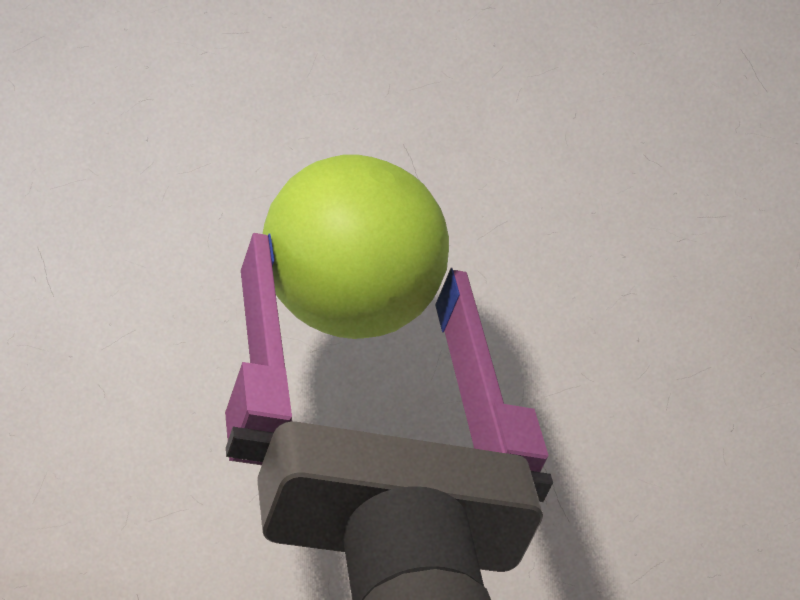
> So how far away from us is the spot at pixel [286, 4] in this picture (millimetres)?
937
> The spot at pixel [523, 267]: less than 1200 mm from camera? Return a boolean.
True
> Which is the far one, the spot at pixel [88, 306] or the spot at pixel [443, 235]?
spot at pixel [88, 306]
